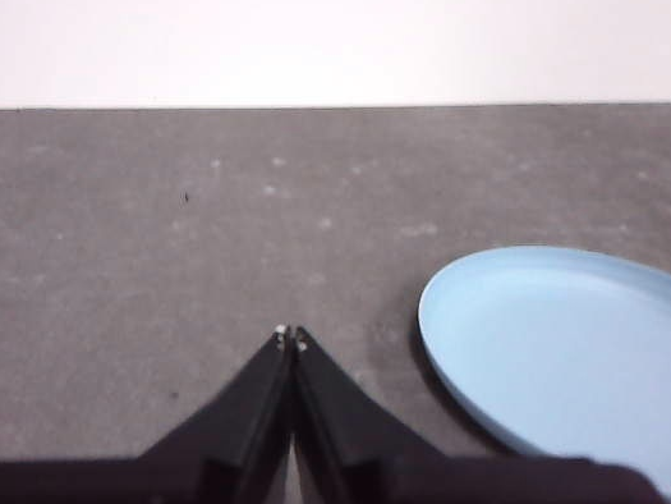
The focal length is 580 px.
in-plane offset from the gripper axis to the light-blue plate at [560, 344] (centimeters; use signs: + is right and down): [16.4, 11.8]
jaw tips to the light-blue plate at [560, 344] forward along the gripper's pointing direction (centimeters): 19.4
